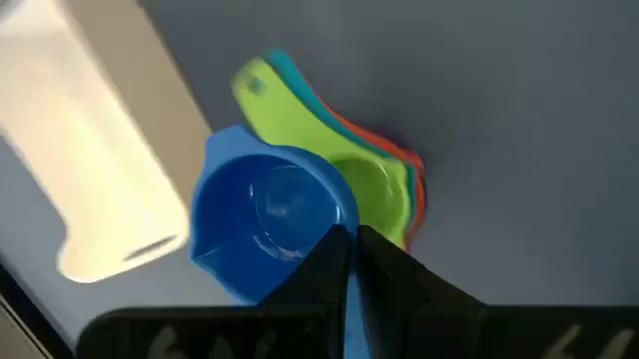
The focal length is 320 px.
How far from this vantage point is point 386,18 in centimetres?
21.4

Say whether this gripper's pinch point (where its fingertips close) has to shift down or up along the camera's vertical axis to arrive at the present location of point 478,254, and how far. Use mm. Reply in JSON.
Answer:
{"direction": "down", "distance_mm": 38}

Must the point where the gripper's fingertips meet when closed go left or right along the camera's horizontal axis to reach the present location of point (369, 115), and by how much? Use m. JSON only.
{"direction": "right", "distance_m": 0.024}

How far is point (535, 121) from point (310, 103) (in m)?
0.15

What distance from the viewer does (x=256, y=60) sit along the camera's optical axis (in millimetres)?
242

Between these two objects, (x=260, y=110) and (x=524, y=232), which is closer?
(x=260, y=110)

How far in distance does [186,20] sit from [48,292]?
377 mm

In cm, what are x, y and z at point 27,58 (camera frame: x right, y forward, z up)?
(-22.5, 24.5, 9.5)

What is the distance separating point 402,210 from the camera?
19.0cm

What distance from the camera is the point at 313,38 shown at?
228 mm

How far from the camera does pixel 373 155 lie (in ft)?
0.59

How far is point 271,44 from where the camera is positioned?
236 mm

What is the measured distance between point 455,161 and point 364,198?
84mm

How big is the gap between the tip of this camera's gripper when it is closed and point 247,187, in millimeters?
50

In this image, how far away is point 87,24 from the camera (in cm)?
19.4

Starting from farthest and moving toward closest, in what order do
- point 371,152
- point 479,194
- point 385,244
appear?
point 479,194 > point 371,152 > point 385,244

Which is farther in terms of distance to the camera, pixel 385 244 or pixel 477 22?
pixel 477 22

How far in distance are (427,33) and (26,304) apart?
541 millimetres

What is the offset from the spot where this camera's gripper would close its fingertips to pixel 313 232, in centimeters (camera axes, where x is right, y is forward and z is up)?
(-1.4, 2.5, -0.2)

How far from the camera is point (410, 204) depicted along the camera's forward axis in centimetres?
19.2

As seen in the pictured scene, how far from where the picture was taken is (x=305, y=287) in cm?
6.4

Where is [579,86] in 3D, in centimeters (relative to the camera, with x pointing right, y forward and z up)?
(16.2, 20.2, 6.1)

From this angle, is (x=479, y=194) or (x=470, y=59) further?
(x=479, y=194)

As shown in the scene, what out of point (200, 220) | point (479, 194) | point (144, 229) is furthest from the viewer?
point (144, 229)

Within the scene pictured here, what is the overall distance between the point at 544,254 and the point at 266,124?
0.740 feet

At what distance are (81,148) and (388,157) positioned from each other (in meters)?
0.28

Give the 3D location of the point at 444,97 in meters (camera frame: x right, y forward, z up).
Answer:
(0.084, 0.222, 0.059)
